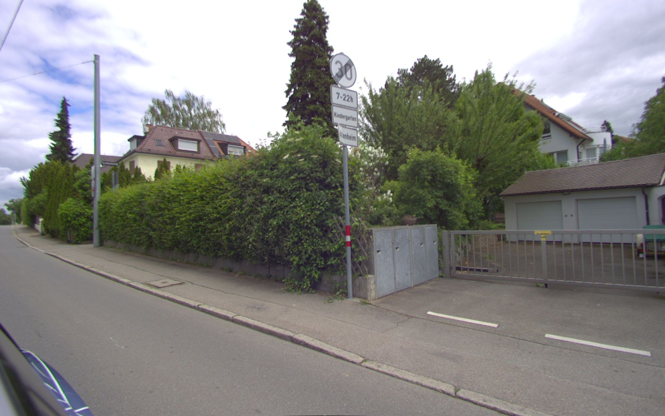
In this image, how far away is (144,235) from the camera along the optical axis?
39.9 ft

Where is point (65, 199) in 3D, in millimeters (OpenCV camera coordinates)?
(-16773, -485, 22102)

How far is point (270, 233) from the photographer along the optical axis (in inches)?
281

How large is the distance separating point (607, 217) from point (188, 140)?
128ft

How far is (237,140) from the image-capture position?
45.9 meters

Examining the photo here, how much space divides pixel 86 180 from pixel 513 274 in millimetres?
21975

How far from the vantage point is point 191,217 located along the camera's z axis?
9.19 meters

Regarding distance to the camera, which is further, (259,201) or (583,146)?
(583,146)

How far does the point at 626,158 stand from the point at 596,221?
13.2 ft

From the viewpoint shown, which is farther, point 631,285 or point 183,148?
point 183,148

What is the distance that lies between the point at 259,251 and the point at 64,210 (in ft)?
59.4

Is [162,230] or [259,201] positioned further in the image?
[162,230]

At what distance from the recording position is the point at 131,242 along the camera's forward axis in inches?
533

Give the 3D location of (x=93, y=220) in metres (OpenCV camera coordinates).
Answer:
(-11.10, 0.61, 16.41)

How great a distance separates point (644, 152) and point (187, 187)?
23.7 m

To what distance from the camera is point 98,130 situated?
16750mm

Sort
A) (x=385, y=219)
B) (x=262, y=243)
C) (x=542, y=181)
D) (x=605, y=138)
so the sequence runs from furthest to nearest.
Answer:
(x=605, y=138), (x=542, y=181), (x=385, y=219), (x=262, y=243)

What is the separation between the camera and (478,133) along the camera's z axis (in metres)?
14.1

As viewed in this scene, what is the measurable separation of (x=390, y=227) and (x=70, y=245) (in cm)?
2091

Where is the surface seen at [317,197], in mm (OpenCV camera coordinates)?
(-176, -169, 6430)

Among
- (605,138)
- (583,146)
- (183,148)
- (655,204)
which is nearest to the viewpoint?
(655,204)

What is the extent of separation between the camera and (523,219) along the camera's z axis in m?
18.3

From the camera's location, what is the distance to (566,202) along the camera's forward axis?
649 inches
